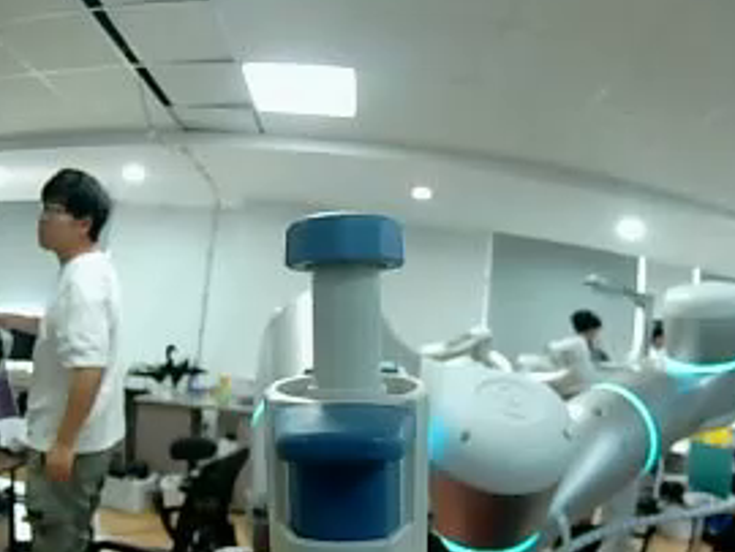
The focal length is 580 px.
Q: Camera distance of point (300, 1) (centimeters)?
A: About 231 cm from the camera.
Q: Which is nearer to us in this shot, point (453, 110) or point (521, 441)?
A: Point (521, 441) is nearer the lens.
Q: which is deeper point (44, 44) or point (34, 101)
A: Point (34, 101), by depth.
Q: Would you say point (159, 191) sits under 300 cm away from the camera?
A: no
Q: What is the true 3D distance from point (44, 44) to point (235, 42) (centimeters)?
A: ~102 cm
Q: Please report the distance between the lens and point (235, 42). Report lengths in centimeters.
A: Roughly 266 cm from the viewpoint.
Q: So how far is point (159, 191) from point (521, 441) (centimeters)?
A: It comes to 509 cm.
